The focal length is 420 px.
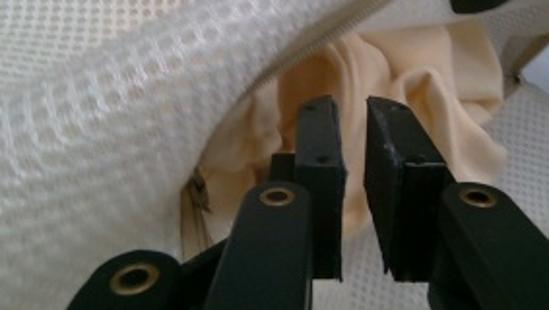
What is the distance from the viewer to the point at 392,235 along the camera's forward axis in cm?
7.7

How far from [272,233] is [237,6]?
0.06 m

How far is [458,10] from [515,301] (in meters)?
0.11

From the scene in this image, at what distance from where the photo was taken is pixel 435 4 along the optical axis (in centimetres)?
13.1

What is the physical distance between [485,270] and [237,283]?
0.03 meters

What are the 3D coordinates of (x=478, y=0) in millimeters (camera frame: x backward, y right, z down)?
(-124, 64, -48)

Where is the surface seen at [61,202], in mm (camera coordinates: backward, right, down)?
(-94, -45, 10)

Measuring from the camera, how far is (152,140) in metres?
0.10

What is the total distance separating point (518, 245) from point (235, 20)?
76mm

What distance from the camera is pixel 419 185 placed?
2.91 inches

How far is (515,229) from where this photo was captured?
60 millimetres

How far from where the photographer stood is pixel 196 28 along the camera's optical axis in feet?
0.33

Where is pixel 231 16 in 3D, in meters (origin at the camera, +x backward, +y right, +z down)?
(-0.100, -0.010, -0.033)

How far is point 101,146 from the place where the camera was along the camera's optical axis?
0.326ft

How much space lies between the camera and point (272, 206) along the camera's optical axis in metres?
0.07

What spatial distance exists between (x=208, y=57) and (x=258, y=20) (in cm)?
1.5

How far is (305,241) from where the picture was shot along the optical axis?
61 mm
